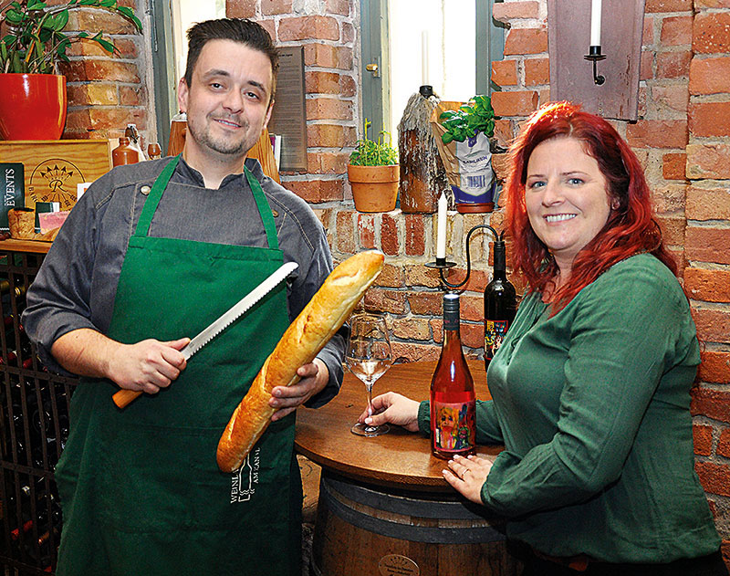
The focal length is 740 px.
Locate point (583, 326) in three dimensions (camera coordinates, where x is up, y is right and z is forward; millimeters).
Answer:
(-67, 382, 1298)

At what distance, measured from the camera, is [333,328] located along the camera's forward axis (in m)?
1.43

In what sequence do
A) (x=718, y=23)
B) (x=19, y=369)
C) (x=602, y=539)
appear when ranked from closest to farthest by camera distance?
(x=602, y=539) → (x=718, y=23) → (x=19, y=369)

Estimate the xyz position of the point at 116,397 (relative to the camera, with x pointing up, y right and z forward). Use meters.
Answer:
(-0.22, -0.51, 1.52)

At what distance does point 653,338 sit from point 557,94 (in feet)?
3.65

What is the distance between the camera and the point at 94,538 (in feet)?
5.55

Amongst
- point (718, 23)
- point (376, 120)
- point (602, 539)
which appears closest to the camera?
point (602, 539)

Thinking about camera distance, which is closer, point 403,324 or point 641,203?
point 641,203

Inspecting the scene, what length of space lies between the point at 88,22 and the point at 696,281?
2.55 metres

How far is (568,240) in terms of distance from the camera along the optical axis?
1.45 m

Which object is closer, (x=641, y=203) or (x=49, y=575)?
(x=641, y=203)

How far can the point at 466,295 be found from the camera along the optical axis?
99.1 inches

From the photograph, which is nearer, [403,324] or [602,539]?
[602,539]

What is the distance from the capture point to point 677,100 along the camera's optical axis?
2096 mm

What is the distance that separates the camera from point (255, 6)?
2.72 meters

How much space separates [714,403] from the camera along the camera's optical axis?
2010mm

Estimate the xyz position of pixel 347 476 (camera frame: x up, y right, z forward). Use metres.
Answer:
(-0.42, -0.04, 1.65)

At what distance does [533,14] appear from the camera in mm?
2236

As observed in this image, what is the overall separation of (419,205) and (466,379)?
1070 millimetres

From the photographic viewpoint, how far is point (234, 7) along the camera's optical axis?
277 centimetres

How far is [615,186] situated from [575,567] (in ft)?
2.41

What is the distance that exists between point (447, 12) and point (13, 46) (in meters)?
1.62

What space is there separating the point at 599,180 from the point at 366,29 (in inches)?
65.7
